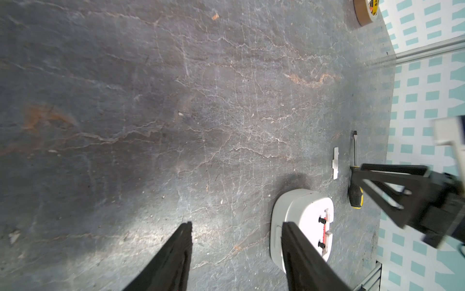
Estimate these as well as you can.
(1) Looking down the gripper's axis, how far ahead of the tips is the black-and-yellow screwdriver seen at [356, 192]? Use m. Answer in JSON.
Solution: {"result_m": 0.197}
